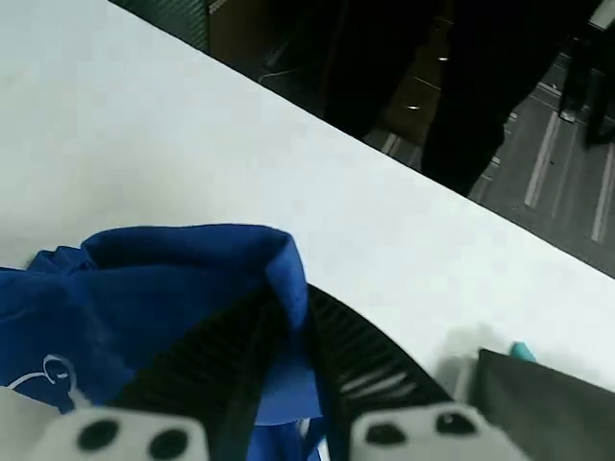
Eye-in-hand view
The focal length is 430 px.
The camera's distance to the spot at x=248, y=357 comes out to 0.10 metres.
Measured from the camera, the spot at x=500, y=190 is 1.29 metres away.
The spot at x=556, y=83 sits 1.55 metres from the camera.
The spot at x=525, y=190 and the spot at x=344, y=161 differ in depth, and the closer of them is the spot at x=344, y=161.
